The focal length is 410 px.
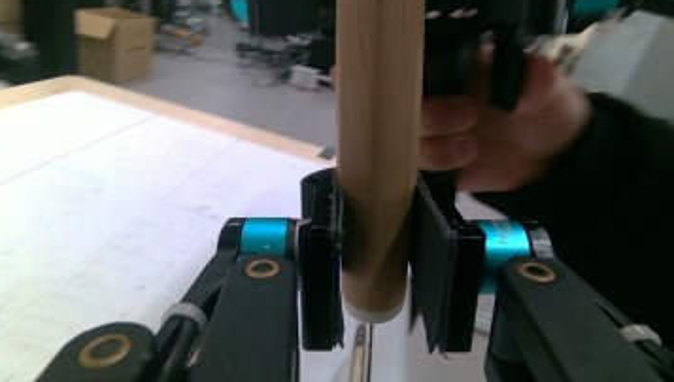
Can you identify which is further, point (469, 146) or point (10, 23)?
point (10, 23)

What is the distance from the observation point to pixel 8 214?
32.7cm

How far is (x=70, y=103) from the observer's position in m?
0.54

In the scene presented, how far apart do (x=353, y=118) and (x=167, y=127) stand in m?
0.52

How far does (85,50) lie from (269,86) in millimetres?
1230

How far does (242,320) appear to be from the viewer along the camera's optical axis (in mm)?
60

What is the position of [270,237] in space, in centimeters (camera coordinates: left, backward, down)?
(1.3, -8.3, 0.9)

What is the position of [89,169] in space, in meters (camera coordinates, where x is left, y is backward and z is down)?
(0.252, -0.413, -0.022)

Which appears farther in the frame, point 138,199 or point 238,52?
point 238,52

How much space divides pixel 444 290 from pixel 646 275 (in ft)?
0.74

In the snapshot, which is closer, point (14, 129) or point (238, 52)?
point (14, 129)

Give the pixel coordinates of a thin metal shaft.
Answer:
(361, 364)

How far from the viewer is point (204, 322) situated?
69 mm

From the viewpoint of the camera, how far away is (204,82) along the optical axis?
2.82m

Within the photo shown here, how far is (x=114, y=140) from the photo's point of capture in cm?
47.5

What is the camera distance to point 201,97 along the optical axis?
2.54 m

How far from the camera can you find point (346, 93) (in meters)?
0.09
